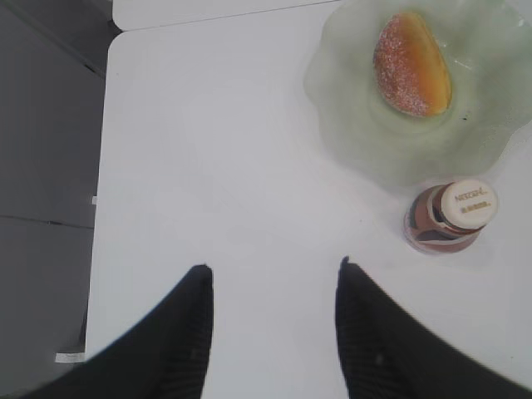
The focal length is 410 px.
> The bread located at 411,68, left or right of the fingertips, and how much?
Right 5.3 in.
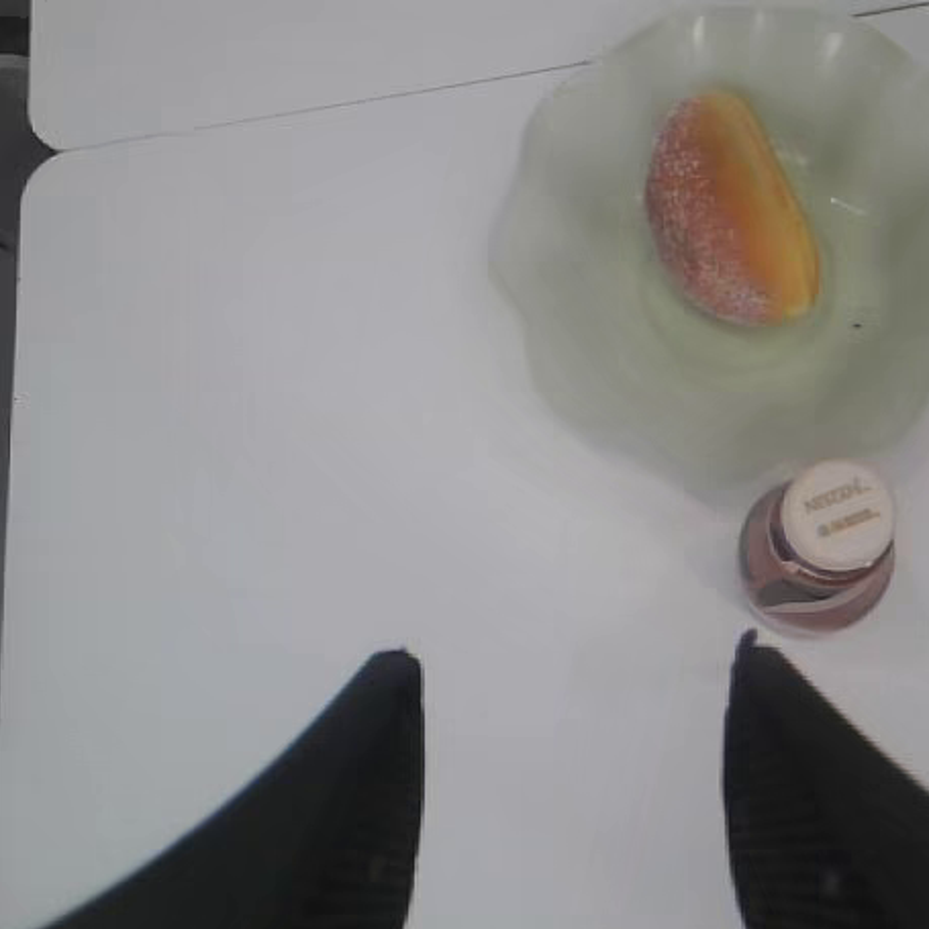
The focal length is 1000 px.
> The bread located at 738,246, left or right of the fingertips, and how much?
Right 2.9 in.
